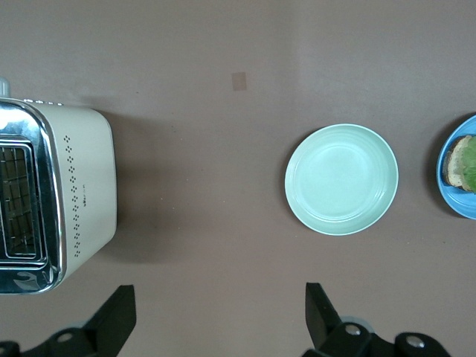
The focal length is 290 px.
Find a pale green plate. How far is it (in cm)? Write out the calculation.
Pixel: (341, 181)
Opposite edges: (290, 205), (393, 153)
Span in the image = sqrt((393 - 290)**2 + (205 - 153)**2) = 115 px
Real span ~ 19.7 cm
Depth = focal length * real span / span in the image = 290 * 19.7 / 115 = 49.7 cm
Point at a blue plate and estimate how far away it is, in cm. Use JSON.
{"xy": [460, 200], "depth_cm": 51.6}
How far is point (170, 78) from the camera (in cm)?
49.0
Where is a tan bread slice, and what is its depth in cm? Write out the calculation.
Pixel: (454, 159)
Opposite edges: (457, 139), (457, 187)
Span in the image = 187 - 139 = 48 px
Real span ~ 8.4 cm
Depth = focal length * real span / span in the image = 290 * 8.4 / 48 = 50.8 cm
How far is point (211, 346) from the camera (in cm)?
59.0
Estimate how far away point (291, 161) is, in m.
0.500
